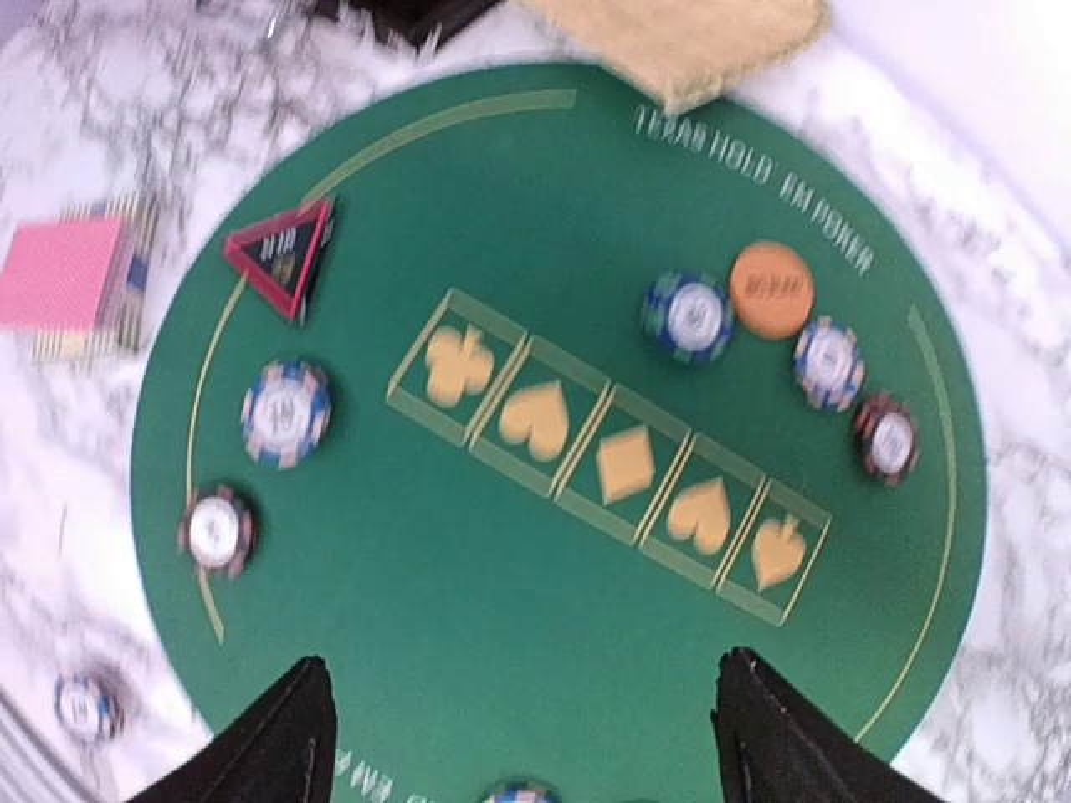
To pick up the blue disc seen at (686, 313), how wide is it across? In inches, please. No need to be exact. Don't use digits.
Answer:
two inches
